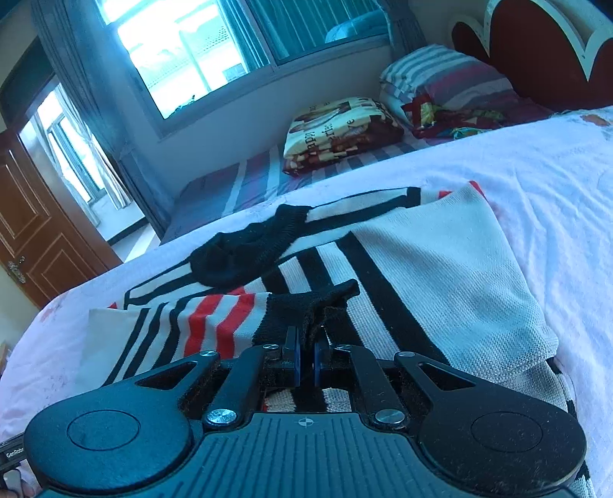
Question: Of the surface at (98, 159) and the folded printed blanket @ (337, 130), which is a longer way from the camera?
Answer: surface at (98, 159)

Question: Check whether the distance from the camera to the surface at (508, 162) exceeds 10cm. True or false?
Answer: True

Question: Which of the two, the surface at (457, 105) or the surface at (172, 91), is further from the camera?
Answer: surface at (172, 91)

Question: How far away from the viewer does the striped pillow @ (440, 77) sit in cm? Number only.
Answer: 87.9

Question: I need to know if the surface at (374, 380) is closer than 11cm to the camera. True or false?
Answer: True

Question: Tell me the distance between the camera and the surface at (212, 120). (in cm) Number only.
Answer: 149.3

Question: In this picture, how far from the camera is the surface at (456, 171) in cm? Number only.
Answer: 27.8

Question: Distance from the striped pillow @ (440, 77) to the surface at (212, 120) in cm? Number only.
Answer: 127.0

